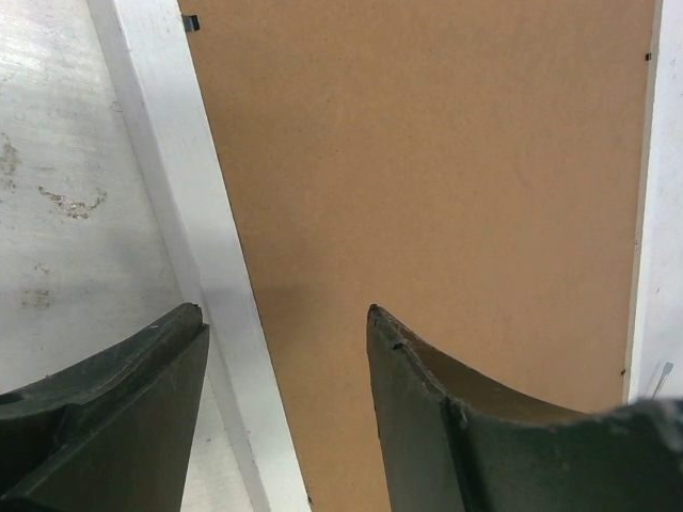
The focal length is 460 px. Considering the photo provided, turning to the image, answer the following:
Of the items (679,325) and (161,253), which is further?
(679,325)

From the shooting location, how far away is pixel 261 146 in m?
0.169

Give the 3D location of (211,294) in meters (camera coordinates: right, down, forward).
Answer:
(-0.047, 0.014, 0.162)

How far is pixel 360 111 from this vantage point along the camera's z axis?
0.194 m

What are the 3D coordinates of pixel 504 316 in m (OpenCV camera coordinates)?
(0.099, 0.037, 0.292)

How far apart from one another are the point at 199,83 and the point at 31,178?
0.060 m

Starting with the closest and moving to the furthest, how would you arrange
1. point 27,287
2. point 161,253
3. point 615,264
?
point 27,287, point 161,253, point 615,264

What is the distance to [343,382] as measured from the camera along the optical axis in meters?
0.218

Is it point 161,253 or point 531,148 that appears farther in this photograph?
point 531,148

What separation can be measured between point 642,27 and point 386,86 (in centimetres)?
24.0

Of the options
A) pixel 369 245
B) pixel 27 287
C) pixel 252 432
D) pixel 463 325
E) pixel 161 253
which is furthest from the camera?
pixel 463 325

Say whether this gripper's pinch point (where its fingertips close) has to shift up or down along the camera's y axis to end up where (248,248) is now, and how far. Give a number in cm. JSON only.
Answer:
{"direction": "up", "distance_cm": 2.2}

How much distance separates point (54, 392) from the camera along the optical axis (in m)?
0.073

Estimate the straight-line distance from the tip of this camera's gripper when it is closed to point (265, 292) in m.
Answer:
0.036

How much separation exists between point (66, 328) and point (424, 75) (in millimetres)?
179

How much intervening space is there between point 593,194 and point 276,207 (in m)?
0.252

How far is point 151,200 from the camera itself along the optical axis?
155mm

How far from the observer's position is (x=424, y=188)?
0.741 ft

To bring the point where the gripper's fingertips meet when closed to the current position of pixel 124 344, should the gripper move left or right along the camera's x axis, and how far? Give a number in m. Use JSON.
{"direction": "left", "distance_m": 0.031}

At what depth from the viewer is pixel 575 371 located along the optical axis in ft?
1.217

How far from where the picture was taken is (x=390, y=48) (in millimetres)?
197

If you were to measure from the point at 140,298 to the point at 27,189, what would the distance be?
0.051 m

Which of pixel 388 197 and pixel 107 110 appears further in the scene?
pixel 388 197

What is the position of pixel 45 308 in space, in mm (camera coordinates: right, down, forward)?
(-96, 17, 141)

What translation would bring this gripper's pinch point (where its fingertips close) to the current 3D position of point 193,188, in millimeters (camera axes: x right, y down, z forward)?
(-30, -41, 1)

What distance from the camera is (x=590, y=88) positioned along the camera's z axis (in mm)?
303

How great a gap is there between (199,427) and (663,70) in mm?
421
